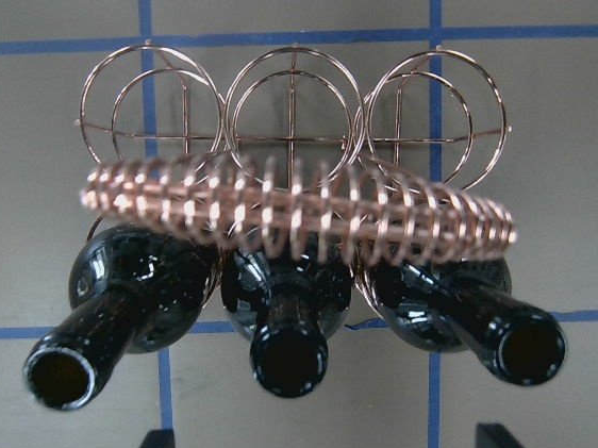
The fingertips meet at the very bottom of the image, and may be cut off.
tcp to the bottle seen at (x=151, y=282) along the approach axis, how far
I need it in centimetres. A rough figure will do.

The bottle seen at (x=151, y=282) is 8 cm ahead.

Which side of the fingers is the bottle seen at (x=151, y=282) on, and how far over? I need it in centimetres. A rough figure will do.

Estimate: 8 cm to the left.

